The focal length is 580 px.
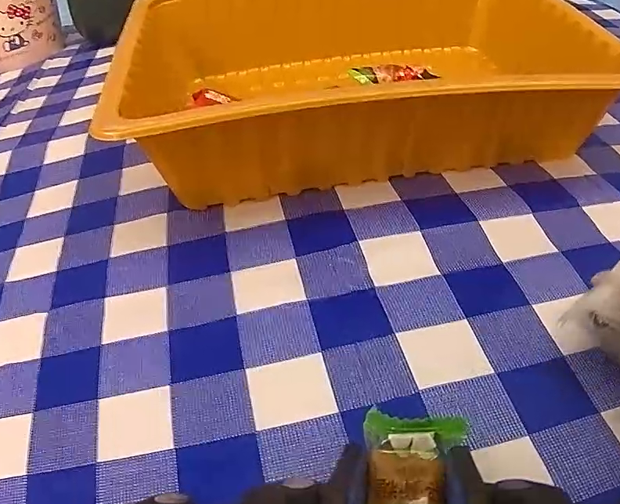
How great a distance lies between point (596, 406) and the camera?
17.4cm

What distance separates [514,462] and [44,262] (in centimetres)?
22.7

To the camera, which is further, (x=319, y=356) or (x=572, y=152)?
(x=572, y=152)

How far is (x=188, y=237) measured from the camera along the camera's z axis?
268mm

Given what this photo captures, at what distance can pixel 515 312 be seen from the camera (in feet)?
0.698

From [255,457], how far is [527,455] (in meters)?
0.085

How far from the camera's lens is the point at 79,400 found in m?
0.199

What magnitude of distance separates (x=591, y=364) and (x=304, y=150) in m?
0.152

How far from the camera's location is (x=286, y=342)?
21.2 cm

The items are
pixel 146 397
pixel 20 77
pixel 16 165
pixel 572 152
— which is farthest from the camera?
pixel 20 77

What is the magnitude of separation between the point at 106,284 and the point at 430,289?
0.139m

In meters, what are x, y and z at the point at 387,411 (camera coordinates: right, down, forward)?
(0.024, 0.051, 0.184)

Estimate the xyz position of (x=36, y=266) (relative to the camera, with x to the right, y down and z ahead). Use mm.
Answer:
(-134, 4, 264)

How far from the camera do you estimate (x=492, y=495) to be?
0.096 m

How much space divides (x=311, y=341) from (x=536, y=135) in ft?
0.530

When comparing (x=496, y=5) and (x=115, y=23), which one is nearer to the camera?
(x=496, y=5)

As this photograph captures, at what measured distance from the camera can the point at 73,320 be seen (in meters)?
0.232

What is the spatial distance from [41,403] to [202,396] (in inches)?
2.56

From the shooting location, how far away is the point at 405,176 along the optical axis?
291 mm

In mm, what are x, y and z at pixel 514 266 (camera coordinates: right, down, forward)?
(85, 5, 233)

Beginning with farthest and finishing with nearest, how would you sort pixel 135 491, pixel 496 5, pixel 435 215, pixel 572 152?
pixel 496 5 > pixel 572 152 > pixel 435 215 > pixel 135 491

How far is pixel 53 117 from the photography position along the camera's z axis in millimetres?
398

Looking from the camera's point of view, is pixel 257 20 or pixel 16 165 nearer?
pixel 16 165
